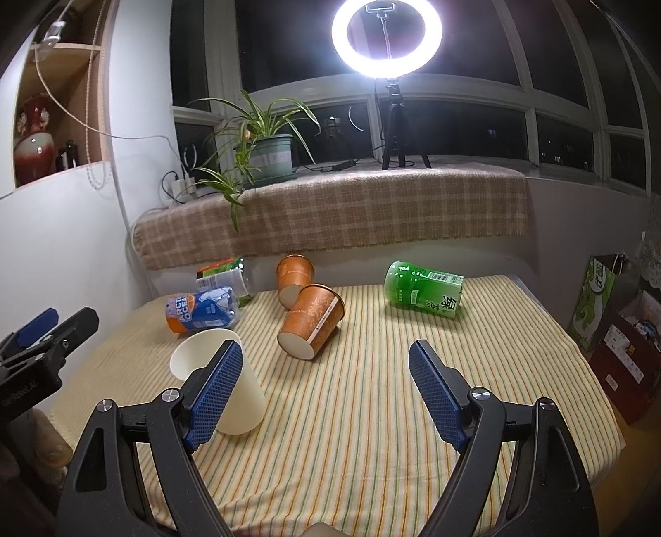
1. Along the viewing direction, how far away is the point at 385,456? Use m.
Somewhere near 0.181 m.
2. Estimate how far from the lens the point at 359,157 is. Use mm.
About 1121 mm.
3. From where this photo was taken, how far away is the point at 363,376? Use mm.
277 mm, roughly.
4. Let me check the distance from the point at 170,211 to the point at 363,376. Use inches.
I get 21.3 in.
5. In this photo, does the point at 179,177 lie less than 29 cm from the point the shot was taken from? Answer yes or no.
no
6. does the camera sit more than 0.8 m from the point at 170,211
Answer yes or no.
no
